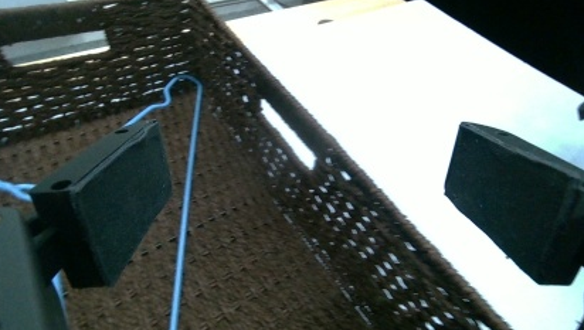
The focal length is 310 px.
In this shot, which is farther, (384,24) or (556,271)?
(384,24)

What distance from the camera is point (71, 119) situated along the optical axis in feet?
1.06

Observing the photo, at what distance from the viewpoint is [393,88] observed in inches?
17.83

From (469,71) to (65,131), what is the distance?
58.4 cm

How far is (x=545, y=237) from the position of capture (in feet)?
0.22

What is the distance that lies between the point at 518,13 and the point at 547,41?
0.08 m

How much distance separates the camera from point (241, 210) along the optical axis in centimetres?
29.1

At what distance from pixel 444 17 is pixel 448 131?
1.148 feet

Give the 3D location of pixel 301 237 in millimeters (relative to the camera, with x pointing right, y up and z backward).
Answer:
(8, -66, -283)

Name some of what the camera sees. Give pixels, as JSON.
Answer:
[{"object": "blue wire hanger", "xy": [184, 227]}]

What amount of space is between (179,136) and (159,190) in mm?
262

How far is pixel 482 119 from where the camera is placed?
1.450 feet

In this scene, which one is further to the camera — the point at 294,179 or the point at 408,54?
the point at 408,54

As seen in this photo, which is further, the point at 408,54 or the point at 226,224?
the point at 408,54

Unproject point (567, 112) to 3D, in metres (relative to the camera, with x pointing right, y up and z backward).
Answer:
(0.436, 0.083, -0.485)

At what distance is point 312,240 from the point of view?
27.2 centimetres

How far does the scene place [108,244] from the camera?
2.62 inches

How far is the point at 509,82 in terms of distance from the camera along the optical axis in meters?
0.52
